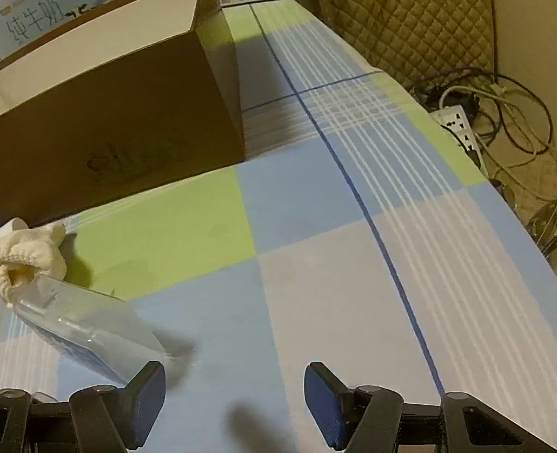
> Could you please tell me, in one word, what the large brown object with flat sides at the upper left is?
Box
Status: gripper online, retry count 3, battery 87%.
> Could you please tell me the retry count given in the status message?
The retry count is 3.
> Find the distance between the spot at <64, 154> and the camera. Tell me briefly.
Looks like 28.9 centimetres.
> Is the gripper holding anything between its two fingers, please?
No, there is nothing between the gripper's fingers.
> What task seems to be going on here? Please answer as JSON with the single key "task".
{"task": "possibly picking up items from a cloth-covered table, though the exact task is unclear"}
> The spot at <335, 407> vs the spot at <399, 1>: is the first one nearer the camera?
yes
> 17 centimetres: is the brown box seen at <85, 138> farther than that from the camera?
yes
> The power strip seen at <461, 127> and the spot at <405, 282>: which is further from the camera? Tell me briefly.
The power strip seen at <461, 127> is further.
